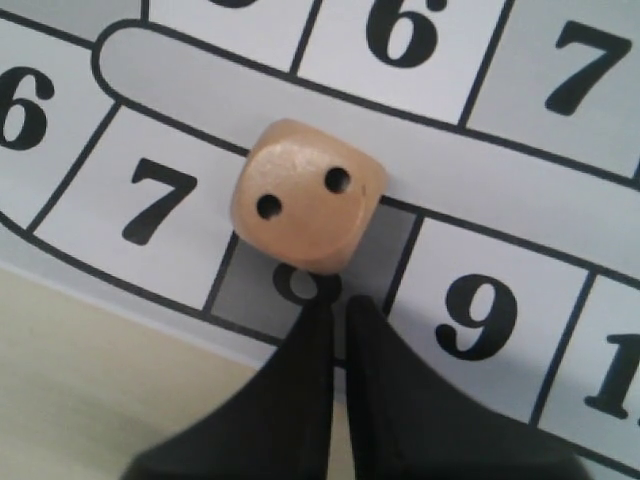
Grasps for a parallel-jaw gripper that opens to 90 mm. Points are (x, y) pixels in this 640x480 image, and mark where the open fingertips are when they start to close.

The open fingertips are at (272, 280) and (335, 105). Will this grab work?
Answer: Yes

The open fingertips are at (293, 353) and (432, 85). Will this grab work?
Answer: Yes

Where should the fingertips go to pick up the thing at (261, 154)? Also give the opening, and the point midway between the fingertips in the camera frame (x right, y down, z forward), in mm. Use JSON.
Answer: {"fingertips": [[220, 152], [405, 243]], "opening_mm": 53, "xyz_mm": [-2, -6, 127]}

